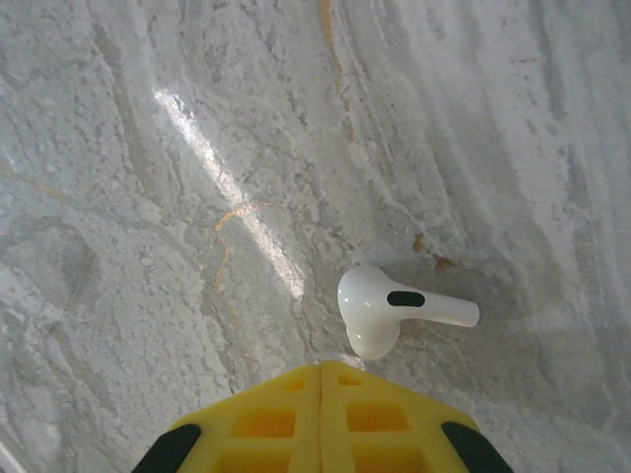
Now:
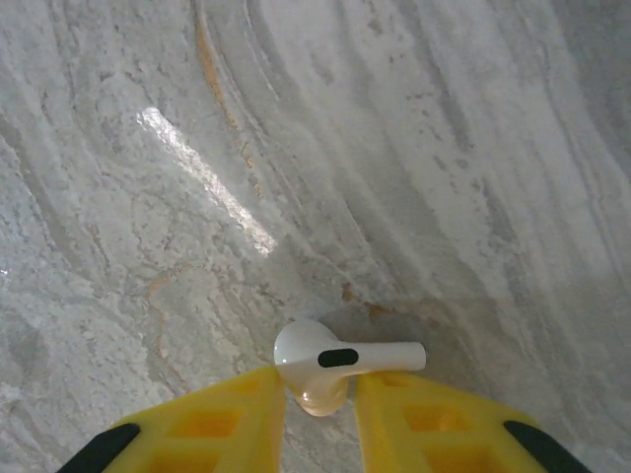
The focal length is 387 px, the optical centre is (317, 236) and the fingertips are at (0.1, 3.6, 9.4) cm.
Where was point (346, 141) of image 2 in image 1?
[445, 96]
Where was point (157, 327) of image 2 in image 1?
[219, 260]
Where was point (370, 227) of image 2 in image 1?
[452, 181]
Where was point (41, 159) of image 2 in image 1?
[137, 80]
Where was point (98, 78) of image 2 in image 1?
[211, 6]
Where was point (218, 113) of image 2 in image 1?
[325, 55]
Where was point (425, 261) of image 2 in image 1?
[499, 220]
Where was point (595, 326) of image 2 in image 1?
out of view
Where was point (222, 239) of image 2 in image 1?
[304, 179]
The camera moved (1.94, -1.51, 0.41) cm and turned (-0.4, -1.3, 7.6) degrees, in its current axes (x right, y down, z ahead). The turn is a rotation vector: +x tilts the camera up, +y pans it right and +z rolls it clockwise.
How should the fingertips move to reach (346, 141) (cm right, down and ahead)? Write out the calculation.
Same point in image 1: (445, 96)
Lens distortion: small
Corrected for the turn = (445, 96) rotated by (0.4, 1.3, -7.6) degrees = (435, 75)
Shift in x = 435 - 346 = 89 px
Pixels from centre = 435 - 317 = 118 px
Depth = (focal length × move right - pixels from centre × move ahead) / shift = (387 × 1.94 - 118 × 0.41) / 89 = (750.78 - 48.38) / 89 = 702.4 / 89 = 7.9 cm
Right of the camera = (x - centre x) × depth / focal length = (346 - 317) × 7.9 / 387 = 0.6 cm
Down from the camera = (y - centre y) × depth / focal length = (141 - 236) × 7.9 / 387 = -1.9 cm
From the fingertips = (right, down, depth) - fingertips = (0.6, -1.9, 7.9) - (0.1, 3.6, 9.4) = (0.5, -5.5, -1.5) cm
Would closing now pinch that exact spot? no
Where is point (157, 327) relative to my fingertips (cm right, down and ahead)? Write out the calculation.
Same point in image 1: (219, 260)
Lens distortion: small
Corrected for the turn = (219, 260) rotated by (0.4, 1.3, -7.6) degrees = (232, 269)
Shift in x = 232 - 157 = 75 px
Pixels from centre = 232 - 317 = -85 px
Depth = (focal length × move right - pixels from centre × move ahead) / shift = (387 × 1.94 - (-85) × 0.41) / 75 = (750.78 - (-34.85)) / 75 = 785.63 / 75 = 10.5 cm
Right of the camera = (x - centre x) × depth / focal length = (157 - 317) × 10.5 / 387 = -4.3 cm
Down from the camera = (y - centre y) × depth / focal length = (327 - 236) × 10.5 / 387 = 2.5 cm
From the fingertips = (right, down, depth) - fingertips = (-4.3, 2.5, 10.5) - (0.1, 3.6, 9.4) = (-4.4, -1.1, 1.1) cm
Would closing now pinch that exact spot? maybe
